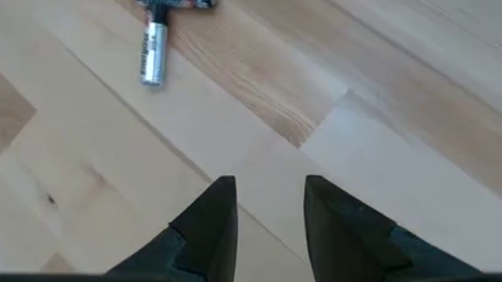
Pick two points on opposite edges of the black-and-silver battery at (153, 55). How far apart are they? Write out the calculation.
Physical span ≈ 5.1 cm
Edges: (151, 86), (157, 4)
Span in the image = √((157 - 151)² + (86 - 4)²) = 82 px
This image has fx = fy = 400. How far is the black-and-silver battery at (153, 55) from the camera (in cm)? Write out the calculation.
Distance from the camera = focal length × physical span / span in the image = 400 × 5.1 / 82 = 24.9 cm
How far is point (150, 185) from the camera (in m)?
0.23
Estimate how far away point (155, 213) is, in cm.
22.9
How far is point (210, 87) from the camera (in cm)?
23.5
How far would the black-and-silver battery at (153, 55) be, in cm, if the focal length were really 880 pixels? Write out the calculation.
Distance from the camera = focal length × physical span / span in the image = 880 × 5.1 / 82 = 54.7 cm
